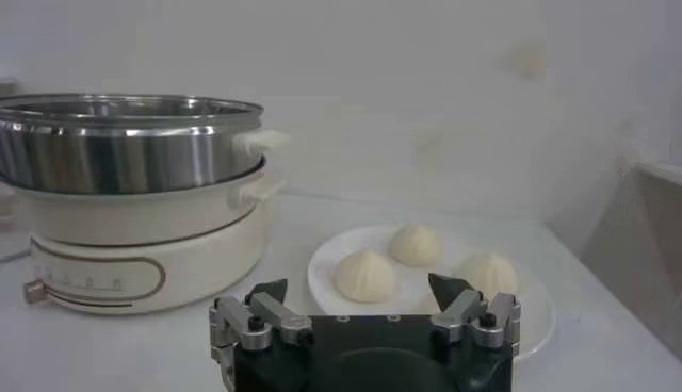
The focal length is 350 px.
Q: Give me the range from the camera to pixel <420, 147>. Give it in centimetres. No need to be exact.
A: 76 cm
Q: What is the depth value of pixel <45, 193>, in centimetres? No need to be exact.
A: 33 cm
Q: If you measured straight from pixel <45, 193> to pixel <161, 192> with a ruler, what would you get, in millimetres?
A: 101 mm
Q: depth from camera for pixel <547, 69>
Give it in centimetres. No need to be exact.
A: 68 cm
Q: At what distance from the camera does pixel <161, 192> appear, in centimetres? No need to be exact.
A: 35 cm
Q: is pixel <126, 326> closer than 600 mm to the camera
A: yes
